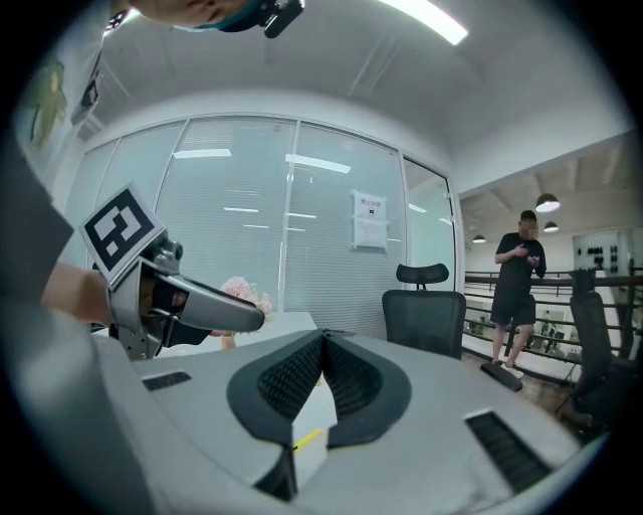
(1) Is point (x=389, y=294) nearer than 50 in to the camera or not? Yes or no?
Solution: Yes
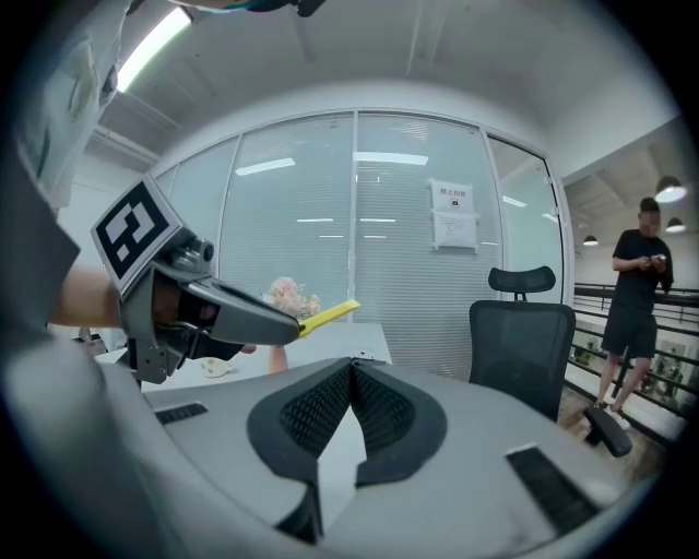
(2) Is point (x=400, y=171) nearer than 62 in to the camera or not? Yes or no?
Solution: Yes
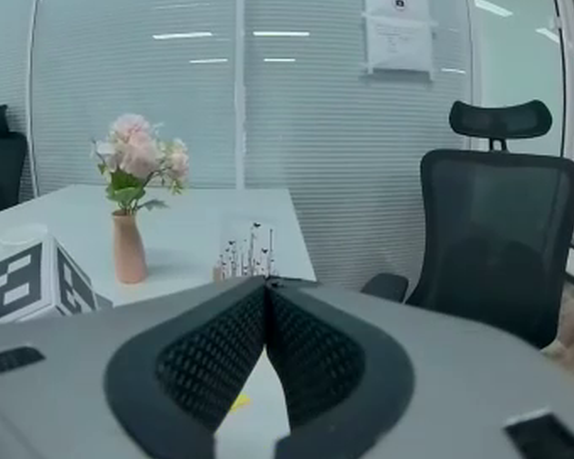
(3) Is point (x=215, y=80) nearer than 14 in to the camera or not? Yes or no?
Solution: No
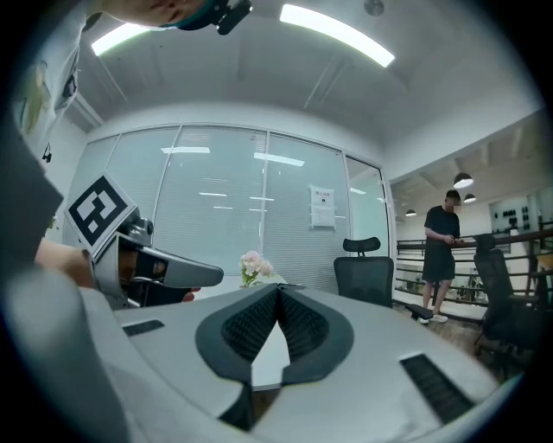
(4) Is point (x=181, y=145) nearer than 89 in to the camera or not? Yes or no?
Solution: Yes
